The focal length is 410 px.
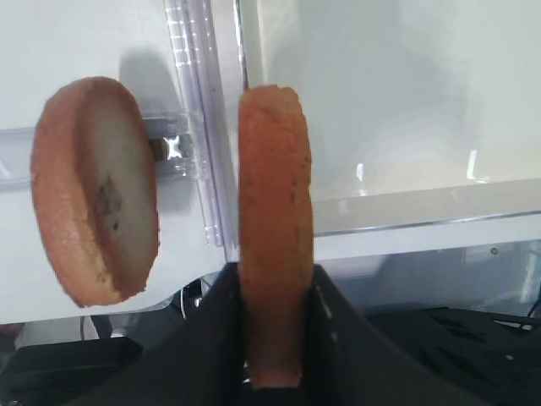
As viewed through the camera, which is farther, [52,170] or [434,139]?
[434,139]

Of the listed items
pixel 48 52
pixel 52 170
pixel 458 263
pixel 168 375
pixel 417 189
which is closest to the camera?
pixel 168 375

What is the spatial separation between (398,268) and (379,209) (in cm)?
32.3

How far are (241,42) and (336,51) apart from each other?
0.160 feet

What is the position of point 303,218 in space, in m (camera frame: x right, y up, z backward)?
(0.007, -0.008, -0.094)

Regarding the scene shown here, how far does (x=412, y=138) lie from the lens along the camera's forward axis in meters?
0.237

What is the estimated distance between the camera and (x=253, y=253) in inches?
3.72

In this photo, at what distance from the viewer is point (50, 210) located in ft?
0.443

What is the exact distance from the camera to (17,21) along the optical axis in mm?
199

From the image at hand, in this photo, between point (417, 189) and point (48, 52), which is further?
point (417, 189)

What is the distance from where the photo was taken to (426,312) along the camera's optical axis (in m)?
0.542

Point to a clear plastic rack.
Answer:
(190,127)

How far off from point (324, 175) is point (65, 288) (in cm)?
14.8

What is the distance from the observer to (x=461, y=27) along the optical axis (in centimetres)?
21.2

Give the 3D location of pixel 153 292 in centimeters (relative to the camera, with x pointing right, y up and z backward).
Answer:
(-7.7, -7.1, -27.2)

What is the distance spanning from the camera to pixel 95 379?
28.3cm

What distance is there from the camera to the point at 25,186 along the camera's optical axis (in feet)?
0.768

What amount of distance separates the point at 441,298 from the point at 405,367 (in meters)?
0.544
